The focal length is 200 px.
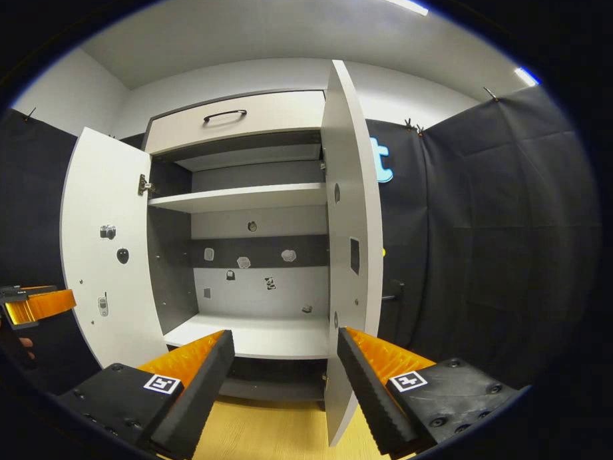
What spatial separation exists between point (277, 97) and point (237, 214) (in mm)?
400

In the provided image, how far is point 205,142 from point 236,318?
0.567 m

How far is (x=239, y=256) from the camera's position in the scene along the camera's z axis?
581 mm

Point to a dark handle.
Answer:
[393,289]

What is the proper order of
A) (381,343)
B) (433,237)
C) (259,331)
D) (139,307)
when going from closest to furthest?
(381,343), (139,307), (259,331), (433,237)

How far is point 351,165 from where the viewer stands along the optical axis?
0.575ft

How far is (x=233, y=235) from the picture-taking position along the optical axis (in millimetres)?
579

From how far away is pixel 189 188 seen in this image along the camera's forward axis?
0.552 m

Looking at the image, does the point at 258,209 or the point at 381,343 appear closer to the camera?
the point at 381,343

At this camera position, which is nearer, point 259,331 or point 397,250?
point 259,331

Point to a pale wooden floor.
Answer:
[269,434]

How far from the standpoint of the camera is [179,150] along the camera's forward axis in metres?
0.368

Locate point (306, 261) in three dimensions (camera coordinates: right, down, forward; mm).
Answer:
(1, 104, 594)

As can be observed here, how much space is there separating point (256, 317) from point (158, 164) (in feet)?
1.951

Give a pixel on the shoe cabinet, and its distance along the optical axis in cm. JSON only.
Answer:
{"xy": [249, 118], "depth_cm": 34.6}

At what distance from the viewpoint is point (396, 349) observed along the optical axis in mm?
89

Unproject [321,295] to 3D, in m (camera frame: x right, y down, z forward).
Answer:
(0.050, 0.231, 0.601)

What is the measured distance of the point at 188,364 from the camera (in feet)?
0.222

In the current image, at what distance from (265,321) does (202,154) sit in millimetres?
566

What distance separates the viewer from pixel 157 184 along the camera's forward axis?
0.399 metres
